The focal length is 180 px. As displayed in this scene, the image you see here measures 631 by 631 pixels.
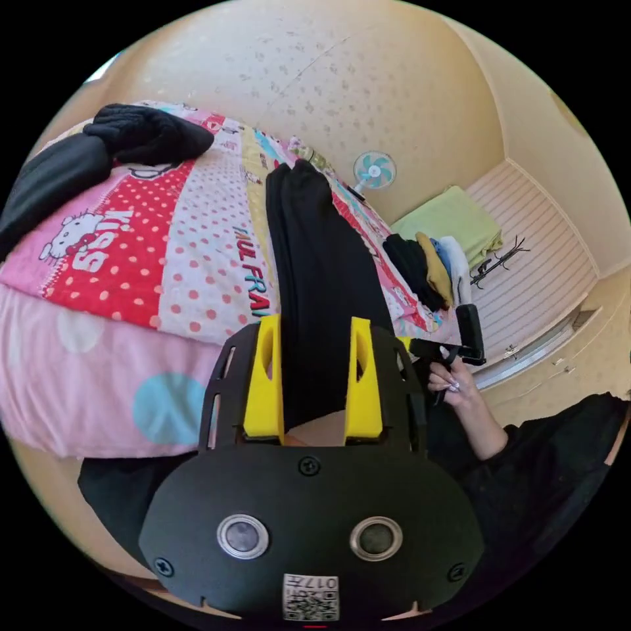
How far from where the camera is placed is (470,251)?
1845 mm

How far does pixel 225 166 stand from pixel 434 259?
0.967m

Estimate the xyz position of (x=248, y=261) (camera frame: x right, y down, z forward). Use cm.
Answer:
(-10.1, -8.7, 24.9)

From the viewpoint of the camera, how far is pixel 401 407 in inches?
2.69

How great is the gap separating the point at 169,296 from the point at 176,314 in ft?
0.076

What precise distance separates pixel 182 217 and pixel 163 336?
0.204 metres

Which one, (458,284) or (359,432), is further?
(458,284)

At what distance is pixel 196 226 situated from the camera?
22.0 cm

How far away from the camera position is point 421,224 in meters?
2.181

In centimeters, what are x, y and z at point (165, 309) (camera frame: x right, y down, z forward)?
(-14.4, -1.1, 13.9)

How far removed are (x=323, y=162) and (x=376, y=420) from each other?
6.092 ft

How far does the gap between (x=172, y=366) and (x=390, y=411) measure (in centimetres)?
16.9

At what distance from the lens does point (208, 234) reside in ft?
0.744

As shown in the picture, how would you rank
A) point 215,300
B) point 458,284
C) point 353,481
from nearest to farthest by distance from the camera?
point 353,481, point 215,300, point 458,284

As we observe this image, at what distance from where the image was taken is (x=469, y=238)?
5.858 ft

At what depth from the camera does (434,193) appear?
200.8 cm

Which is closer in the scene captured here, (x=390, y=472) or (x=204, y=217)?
(x=390, y=472)

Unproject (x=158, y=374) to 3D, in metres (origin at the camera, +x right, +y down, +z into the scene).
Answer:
(-0.136, 0.044, 0.118)

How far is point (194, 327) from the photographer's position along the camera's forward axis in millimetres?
152

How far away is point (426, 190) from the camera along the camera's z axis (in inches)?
76.42

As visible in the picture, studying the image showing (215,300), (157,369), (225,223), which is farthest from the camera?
(225,223)

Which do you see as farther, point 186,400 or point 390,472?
point 186,400

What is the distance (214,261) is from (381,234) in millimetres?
1200
